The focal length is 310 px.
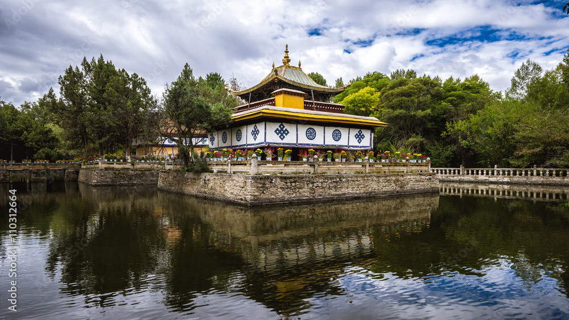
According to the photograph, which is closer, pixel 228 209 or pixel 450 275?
pixel 450 275

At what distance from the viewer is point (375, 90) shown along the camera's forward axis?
152ft

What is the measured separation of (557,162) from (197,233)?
35.0 m

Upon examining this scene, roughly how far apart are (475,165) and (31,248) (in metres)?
45.6

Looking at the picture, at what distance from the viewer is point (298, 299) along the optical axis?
6.34 meters

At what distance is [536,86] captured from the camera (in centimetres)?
3941

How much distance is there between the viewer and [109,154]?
104 feet

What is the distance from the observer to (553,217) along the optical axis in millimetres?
14734

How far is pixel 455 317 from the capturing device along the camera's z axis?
5762 millimetres

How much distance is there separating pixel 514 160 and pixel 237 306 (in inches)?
1521

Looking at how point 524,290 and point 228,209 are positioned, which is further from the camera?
point 228,209

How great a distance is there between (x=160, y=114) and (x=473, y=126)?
35.6m

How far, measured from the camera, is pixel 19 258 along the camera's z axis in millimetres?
8641

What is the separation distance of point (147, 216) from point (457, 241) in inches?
513

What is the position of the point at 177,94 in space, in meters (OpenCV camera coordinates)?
(-7.36, -4.53, 21.52)

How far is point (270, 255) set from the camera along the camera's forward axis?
910 centimetres

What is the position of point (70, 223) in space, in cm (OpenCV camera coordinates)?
(-911, 269, 1338)

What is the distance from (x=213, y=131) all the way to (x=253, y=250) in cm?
1759

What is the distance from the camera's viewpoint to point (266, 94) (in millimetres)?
27312

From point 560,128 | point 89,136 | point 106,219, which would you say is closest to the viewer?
point 106,219

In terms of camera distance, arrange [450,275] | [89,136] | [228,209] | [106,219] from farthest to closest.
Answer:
[89,136] > [228,209] > [106,219] > [450,275]

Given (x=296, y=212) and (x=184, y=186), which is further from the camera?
(x=184, y=186)

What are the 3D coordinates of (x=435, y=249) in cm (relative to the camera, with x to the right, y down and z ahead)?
(471, 281, 980)
